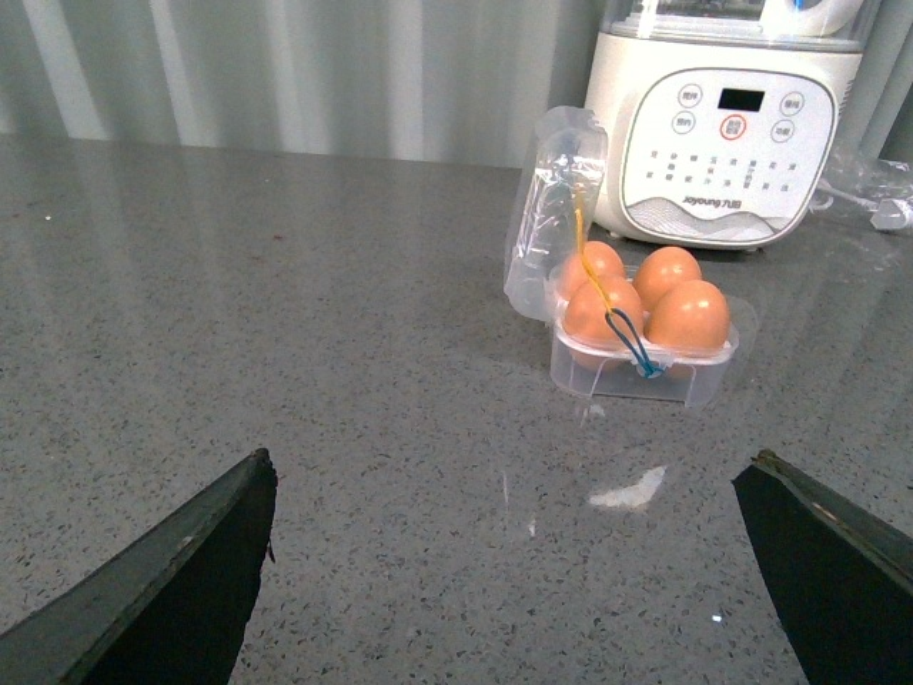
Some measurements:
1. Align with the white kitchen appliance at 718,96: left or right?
I'm going with right.
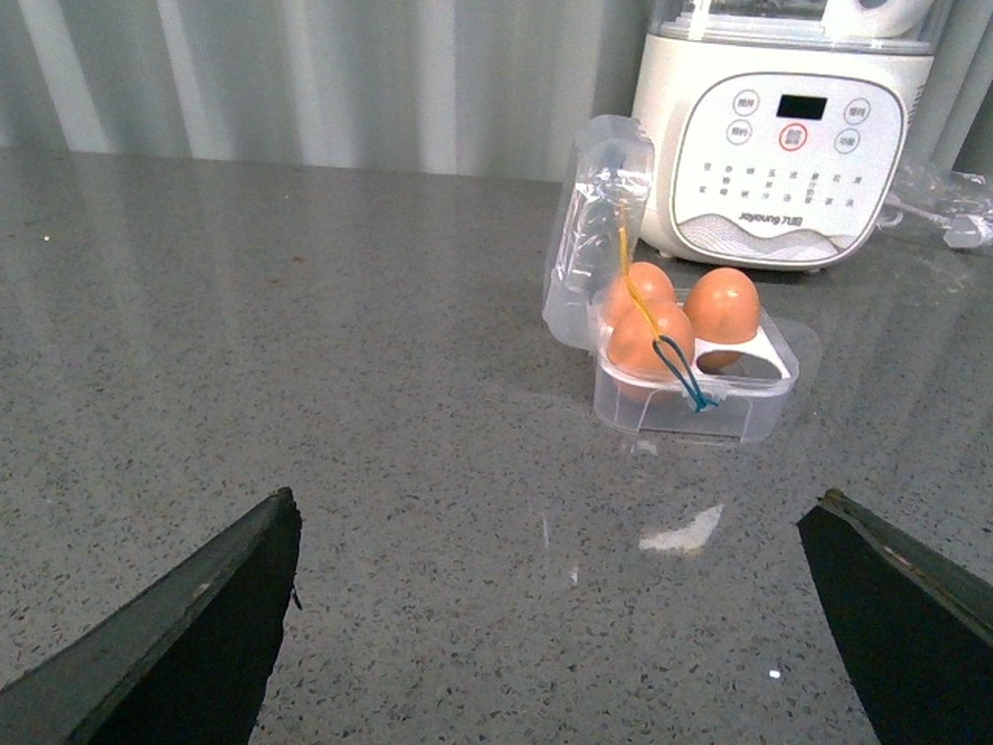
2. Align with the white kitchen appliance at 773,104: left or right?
I'm going with right.
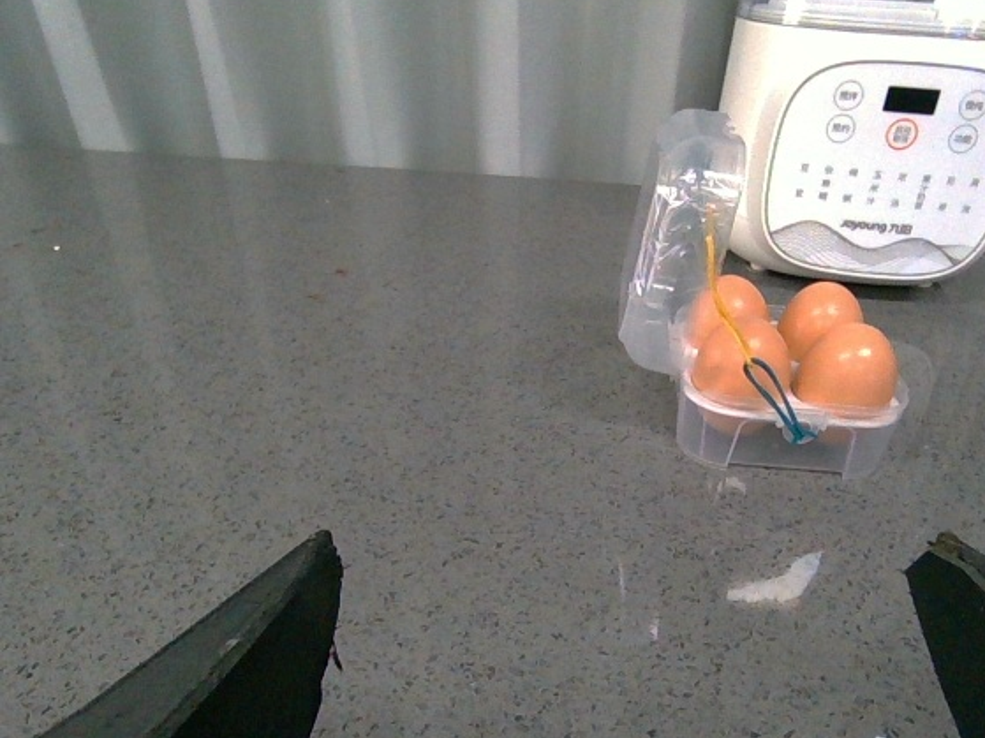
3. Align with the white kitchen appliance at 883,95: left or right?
I'm going with right.
